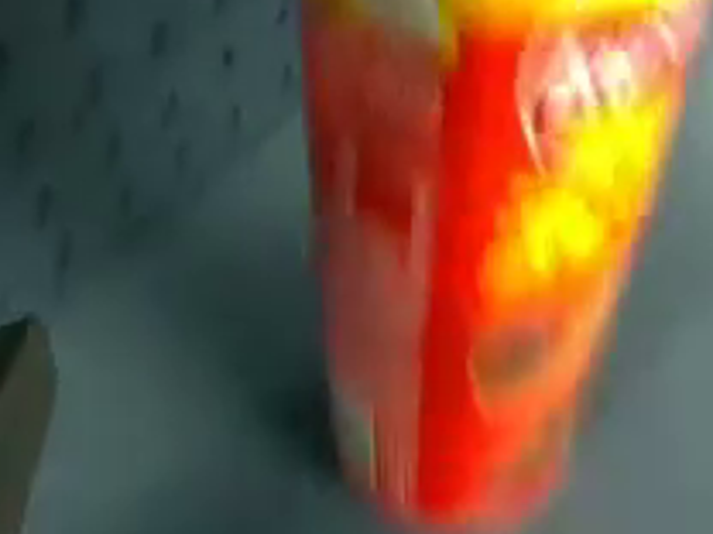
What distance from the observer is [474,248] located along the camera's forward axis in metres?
0.205

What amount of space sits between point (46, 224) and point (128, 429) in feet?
0.208

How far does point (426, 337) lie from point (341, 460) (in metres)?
0.091

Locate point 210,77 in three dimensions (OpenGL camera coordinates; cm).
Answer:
(-4.4, 5.7, -36.1)

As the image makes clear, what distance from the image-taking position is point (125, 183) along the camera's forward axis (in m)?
0.348

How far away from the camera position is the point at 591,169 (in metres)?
0.193

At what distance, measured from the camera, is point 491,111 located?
0.180 meters

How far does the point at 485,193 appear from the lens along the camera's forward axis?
0.194 m

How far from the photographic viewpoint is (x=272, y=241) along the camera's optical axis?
0.365m

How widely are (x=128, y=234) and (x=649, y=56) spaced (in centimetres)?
21.4

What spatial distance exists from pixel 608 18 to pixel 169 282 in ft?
0.694

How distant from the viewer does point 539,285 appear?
8.46 inches

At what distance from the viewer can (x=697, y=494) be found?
0.982ft

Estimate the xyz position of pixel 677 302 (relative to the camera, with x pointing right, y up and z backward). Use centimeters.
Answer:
(9.8, -1.1, -34.2)

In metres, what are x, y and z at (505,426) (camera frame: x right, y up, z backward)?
(0.034, -0.037, -0.254)

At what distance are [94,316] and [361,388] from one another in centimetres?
12.1

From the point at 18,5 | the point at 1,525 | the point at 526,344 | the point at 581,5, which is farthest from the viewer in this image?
the point at 18,5

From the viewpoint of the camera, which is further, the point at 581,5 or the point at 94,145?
the point at 94,145

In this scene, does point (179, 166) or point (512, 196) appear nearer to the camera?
point (512, 196)

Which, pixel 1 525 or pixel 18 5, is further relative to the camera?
pixel 18 5

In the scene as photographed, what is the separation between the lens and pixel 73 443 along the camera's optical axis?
318mm

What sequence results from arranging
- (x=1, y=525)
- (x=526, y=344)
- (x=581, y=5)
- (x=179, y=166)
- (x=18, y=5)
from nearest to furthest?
(x=1, y=525) < (x=581, y=5) < (x=526, y=344) < (x=18, y=5) < (x=179, y=166)

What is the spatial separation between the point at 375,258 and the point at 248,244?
5.88 inches
